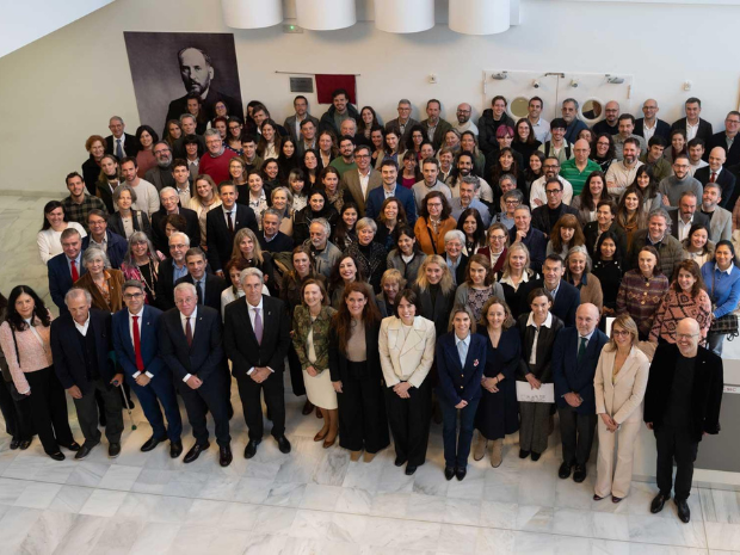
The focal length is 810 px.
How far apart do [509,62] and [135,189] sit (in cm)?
530

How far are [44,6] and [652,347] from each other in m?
7.30

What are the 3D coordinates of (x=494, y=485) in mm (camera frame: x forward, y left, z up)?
(6748, -1033, -1721)

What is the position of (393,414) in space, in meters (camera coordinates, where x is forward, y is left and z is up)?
(6.75, -0.19, -1.14)

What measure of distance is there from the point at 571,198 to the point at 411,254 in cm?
236

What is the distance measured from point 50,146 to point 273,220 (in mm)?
6852

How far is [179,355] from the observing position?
22.3 feet

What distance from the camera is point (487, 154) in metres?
10.5

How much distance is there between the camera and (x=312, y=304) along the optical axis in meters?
6.54

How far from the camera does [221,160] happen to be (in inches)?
380

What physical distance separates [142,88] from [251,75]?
173 cm

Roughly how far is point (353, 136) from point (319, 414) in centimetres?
426

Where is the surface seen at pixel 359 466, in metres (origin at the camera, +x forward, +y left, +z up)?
(7.05, 0.09, -1.64)

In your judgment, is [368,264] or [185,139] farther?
[185,139]

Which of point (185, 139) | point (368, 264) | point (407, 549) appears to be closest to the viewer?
point (407, 549)

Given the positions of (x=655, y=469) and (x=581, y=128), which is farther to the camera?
(x=581, y=128)

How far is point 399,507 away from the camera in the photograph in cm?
659

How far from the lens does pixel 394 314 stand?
268 inches

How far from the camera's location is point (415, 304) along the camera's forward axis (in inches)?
253

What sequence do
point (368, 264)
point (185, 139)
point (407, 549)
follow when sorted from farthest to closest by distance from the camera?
point (185, 139) → point (368, 264) → point (407, 549)

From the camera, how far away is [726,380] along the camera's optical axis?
6.15 m

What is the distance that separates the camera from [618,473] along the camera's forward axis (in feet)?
21.0

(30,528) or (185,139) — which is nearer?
(30,528)
